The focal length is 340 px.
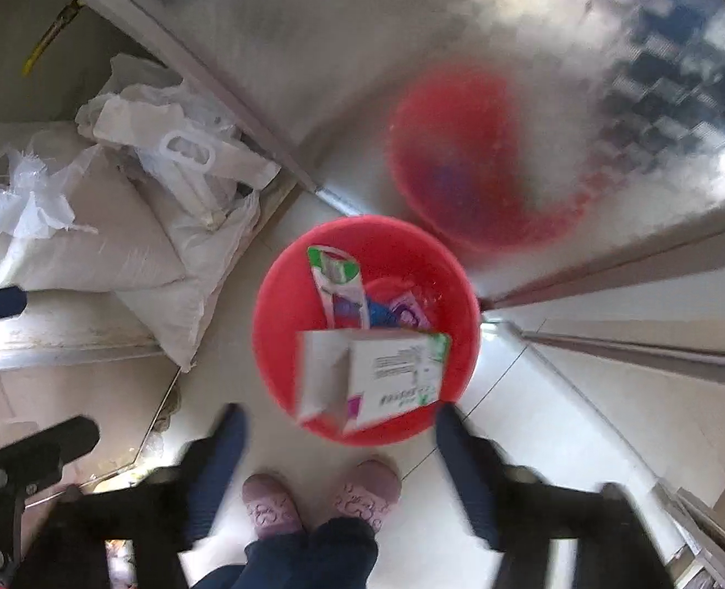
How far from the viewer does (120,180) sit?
1.020 feet

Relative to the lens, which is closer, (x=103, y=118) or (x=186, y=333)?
(x=103, y=118)

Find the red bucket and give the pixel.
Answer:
[284,287]

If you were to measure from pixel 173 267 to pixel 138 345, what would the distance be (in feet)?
0.507

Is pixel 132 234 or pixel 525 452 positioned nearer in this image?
pixel 132 234

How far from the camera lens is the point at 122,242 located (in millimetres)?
321

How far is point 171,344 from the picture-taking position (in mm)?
440

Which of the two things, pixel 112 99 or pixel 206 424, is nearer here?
pixel 112 99

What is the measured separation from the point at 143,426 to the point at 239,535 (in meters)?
0.338

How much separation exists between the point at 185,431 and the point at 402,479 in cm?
45.4

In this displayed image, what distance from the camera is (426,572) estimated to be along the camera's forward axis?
0.493 m

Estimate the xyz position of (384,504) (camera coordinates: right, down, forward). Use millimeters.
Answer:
(44, 365, 499)

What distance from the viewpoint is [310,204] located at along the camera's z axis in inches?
20.26

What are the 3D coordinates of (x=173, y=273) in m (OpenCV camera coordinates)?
(-0.263, -0.033, 0.411)

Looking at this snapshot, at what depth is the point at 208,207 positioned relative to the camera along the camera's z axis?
37.2 centimetres

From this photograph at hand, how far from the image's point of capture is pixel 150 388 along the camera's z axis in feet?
1.556

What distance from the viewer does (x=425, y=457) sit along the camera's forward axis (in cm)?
51.6

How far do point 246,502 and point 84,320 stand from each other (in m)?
0.452
